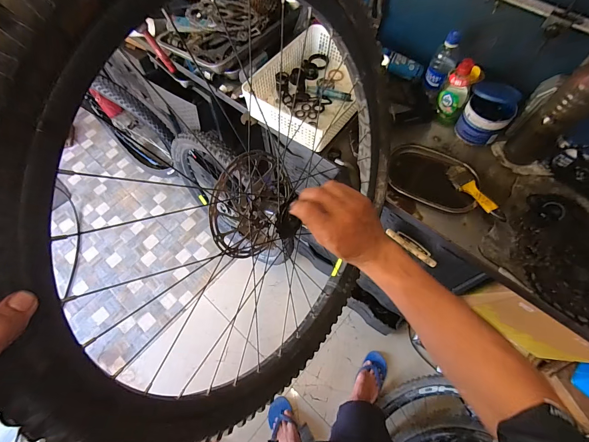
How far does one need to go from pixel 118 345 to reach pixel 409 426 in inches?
50.37

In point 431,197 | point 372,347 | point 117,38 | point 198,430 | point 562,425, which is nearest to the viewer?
point 117,38

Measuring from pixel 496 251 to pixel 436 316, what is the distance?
1.217 ft

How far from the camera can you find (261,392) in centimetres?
50.5

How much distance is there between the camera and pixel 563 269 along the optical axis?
58.4cm

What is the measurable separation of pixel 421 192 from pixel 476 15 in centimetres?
60.1

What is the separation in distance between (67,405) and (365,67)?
0.58 metres

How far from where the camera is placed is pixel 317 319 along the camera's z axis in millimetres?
620

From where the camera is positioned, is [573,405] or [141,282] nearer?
[573,405]

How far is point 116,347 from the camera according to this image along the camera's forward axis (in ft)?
4.44

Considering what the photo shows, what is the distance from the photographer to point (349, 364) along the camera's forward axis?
50.28 inches

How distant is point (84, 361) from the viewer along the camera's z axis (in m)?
0.27

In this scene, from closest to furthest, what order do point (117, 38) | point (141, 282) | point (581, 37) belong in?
point (117, 38) < point (581, 37) < point (141, 282)

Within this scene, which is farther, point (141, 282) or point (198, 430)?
point (141, 282)

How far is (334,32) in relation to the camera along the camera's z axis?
0.43 meters

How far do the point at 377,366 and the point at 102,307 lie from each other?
1.31 m

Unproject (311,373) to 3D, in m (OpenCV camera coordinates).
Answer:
(0.075, 0.661, 1.283)

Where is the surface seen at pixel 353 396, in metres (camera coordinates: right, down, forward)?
(0.227, 0.678, 1.148)

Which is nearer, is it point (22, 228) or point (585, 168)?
point (22, 228)

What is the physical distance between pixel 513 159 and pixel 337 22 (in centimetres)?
55.8

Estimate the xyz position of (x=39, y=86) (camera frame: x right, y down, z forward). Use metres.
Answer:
(-0.172, -0.091, 0.199)

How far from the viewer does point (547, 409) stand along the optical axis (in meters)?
0.27

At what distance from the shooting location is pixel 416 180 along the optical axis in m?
1.13
